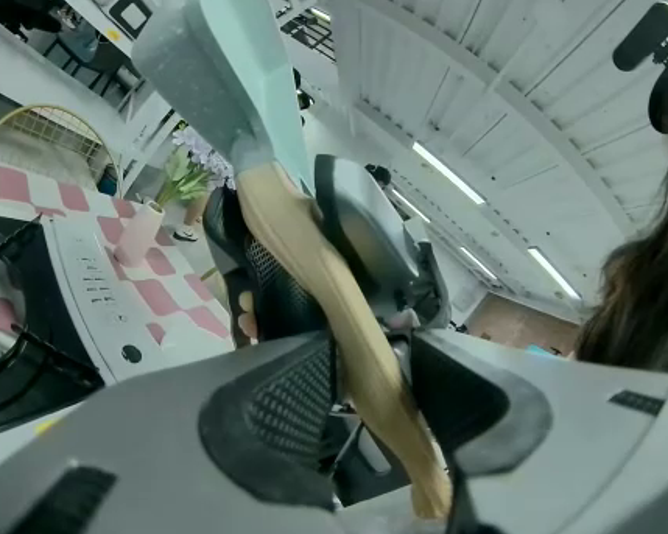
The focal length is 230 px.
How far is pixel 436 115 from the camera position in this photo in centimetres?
229.6

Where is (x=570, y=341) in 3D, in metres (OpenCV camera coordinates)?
(4.119, 1.619, 3.014)

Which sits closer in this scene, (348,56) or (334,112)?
(348,56)

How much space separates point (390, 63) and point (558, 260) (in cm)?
378.7

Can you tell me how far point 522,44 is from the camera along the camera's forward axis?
82.6 centimetres

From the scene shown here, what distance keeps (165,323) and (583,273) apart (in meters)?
4.522

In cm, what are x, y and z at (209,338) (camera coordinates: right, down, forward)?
(-23.9, 14.3, 44.4)

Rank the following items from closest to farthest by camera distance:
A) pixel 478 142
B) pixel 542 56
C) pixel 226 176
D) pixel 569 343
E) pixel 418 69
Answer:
pixel 226 176 < pixel 542 56 < pixel 418 69 < pixel 478 142 < pixel 569 343

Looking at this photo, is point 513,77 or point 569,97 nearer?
point 569,97

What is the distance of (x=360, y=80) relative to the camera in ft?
8.977

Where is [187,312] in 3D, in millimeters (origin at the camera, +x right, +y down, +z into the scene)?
(-287, 97, 446)

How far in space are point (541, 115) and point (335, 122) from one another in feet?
11.675

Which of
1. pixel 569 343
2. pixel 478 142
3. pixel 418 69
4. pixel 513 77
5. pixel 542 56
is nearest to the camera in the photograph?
pixel 542 56

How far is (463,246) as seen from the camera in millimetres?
4141

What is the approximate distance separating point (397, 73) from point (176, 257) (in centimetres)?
293.1

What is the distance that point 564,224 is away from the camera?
205.9cm

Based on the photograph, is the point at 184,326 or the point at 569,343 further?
the point at 569,343

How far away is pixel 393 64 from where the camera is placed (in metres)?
2.003

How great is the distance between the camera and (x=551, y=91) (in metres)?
0.976

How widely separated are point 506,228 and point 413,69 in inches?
112.09

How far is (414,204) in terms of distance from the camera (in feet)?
14.032

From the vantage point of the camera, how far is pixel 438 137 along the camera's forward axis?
8.762ft

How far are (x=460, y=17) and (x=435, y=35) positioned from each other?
0.894 ft
